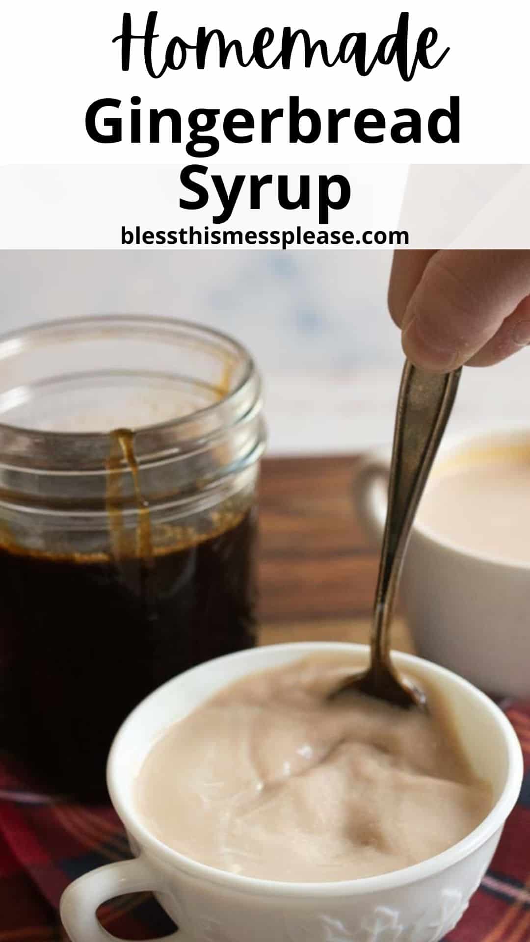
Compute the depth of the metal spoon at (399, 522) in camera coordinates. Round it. 0.45 m
